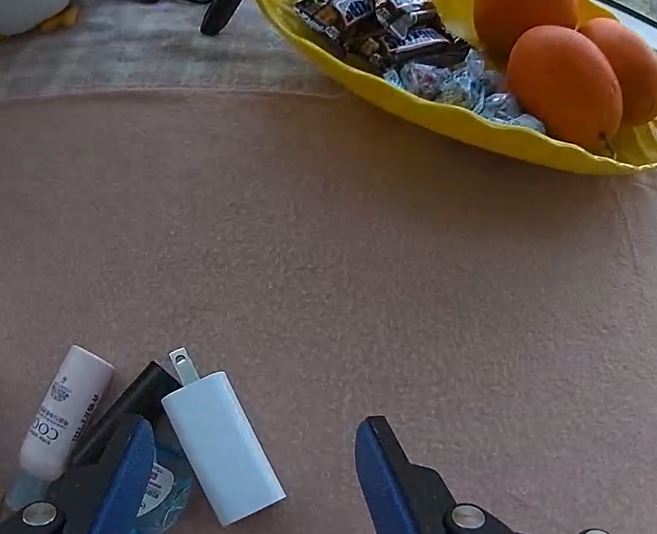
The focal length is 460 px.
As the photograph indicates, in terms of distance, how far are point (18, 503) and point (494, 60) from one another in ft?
1.17

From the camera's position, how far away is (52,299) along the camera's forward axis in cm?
18.4

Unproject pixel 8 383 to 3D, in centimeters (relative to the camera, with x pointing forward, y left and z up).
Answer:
(16.3, 14.0, -5.0)

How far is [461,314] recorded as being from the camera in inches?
7.89

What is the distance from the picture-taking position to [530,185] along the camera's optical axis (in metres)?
0.24

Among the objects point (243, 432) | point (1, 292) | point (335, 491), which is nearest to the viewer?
point (243, 432)

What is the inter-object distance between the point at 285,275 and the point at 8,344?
0.13m

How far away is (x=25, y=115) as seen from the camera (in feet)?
0.78

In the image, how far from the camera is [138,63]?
26.6cm

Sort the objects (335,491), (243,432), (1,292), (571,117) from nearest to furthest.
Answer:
(243,432)
(335,491)
(1,292)
(571,117)

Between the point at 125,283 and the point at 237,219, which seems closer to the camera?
the point at 125,283

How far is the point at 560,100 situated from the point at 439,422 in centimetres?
17.7

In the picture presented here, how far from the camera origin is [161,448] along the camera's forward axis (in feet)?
0.48

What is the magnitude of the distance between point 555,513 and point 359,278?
137 millimetres

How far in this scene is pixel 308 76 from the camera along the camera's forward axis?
265 mm

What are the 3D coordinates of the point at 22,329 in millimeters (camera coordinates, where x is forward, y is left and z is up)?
(176, 139, -27)

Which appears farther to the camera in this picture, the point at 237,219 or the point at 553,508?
the point at 237,219

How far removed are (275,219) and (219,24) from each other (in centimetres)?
16.4

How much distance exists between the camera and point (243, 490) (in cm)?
12.7

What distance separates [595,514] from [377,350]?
13.1cm

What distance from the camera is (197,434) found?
133mm

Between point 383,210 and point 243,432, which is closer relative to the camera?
point 243,432

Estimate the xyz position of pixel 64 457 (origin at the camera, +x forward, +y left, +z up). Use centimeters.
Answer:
(14.2, 9.7, -7.1)
